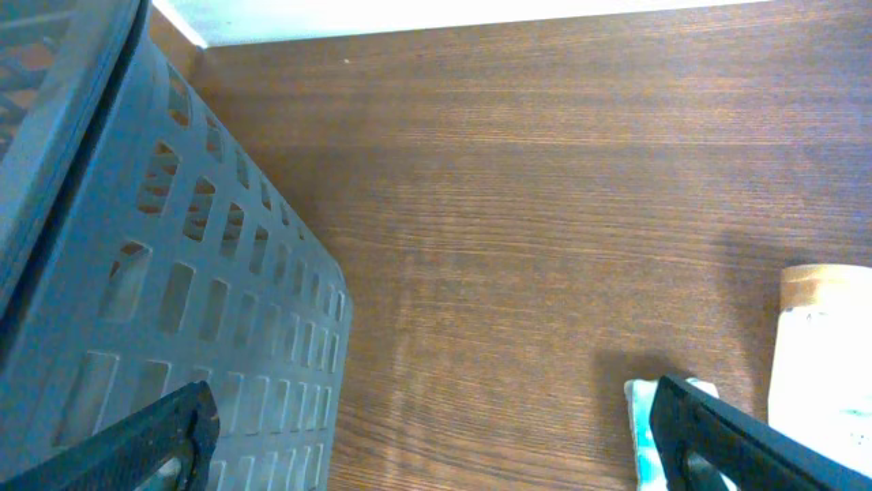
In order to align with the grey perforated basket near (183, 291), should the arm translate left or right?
Pretty sure it's left.

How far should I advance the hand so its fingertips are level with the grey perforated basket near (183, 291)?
About 6.8 cm.

